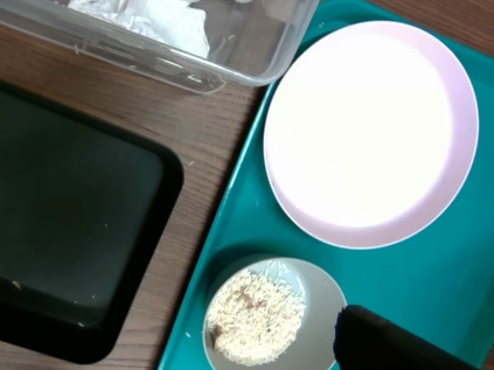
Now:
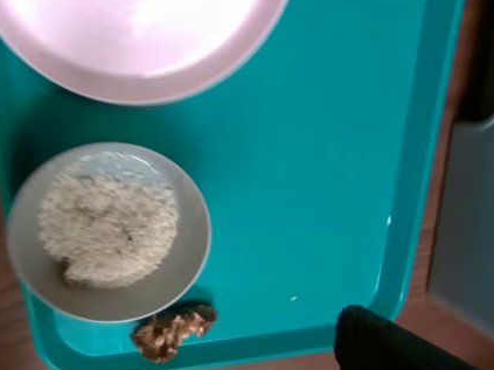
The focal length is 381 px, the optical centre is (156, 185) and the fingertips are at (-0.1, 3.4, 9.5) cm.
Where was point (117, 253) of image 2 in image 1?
[257, 338]
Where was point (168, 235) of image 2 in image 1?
[290, 338]
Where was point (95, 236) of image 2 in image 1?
[248, 319]
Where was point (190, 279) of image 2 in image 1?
out of view
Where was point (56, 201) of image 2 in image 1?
[230, 282]
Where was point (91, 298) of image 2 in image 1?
[223, 364]
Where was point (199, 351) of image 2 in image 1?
out of view
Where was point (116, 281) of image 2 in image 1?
[244, 359]
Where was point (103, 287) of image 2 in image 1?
[232, 360]
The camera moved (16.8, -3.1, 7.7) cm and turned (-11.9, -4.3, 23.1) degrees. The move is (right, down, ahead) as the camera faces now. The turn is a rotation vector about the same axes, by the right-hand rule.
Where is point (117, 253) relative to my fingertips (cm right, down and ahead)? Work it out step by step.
Match in image 1: (257, 338)
Lens distortion: small
With the camera's turn undone = (257, 338) rotated by (11.9, 4.3, -23.1) degrees = (318, 202)
Parallax in x = 318 - 117 = 201 px
Pixels from centre = 318 - 156 = 162 px
Depth = (focal length · move right - pixels from centre · move ahead) / parallax = (381 · 16.8 - 162 · 7.7) / 201 = (6400.8 - 1247.4) / 201 = 5153.4 / 201 = 25.6 cm
Right of the camera = (x - centre x) · depth / focal length = (117 - 156) · 25.6 / 381 = -2.6 cm
Down from the camera = (y - centre y) · depth / focal length = (253 - 185) · 25.6 / 381 = 4.6 cm
Offset = (right, down, depth) - fingertips = (-2.6, 4.6, 25.6) - (-0.1, 3.4, 9.5) = (-2.5, 1.2, 16.1) cm
Between the fingers? no
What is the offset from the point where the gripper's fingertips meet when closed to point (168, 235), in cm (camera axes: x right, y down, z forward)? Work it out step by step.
Match in image 1: (290, 338)
Lens distortion: small
With the camera's turn undone = (290, 338) rotated by (11.9, 4.3, -23.1) degrees = (350, 189)
Parallax in x = 350 - 168 = 182 px
Pixels from centre = 350 - 156 = 194 px
Depth = (focal length · move right - pixels from centre · move ahead) / parallax = (381 · 16.8 - 194 · 7.7) / 182 = (6400.8 - 1493.8) / 182 = 4907 / 182 = 27.0 cm
Right of the camera = (x - centre x) · depth / focal length = (168 - 156) · 27.0 / 381 = 0.9 cm
Down from the camera = (y - centre y) · depth / focal length = (235 - 185) · 27.0 / 381 = 3.5 cm
Offset = (right, down, depth) - fingertips = (0.9, 3.5, 27.0) - (-0.1, 3.4, 9.5) = (1.0, 0.1, 17.5) cm
Between the fingers? no
